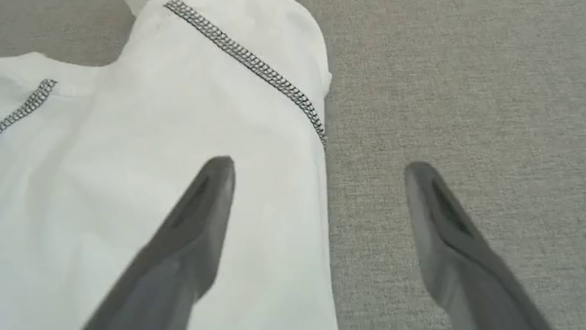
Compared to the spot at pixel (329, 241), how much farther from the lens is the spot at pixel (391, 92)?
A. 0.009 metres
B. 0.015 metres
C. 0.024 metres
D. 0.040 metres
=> D
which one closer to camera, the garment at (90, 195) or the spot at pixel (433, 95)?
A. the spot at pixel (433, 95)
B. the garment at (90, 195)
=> B
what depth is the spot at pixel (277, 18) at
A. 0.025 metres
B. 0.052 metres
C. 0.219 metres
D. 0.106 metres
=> C
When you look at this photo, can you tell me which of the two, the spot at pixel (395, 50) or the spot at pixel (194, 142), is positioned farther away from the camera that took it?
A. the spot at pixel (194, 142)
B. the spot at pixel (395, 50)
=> B
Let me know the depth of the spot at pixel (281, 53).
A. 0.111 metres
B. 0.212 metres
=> B
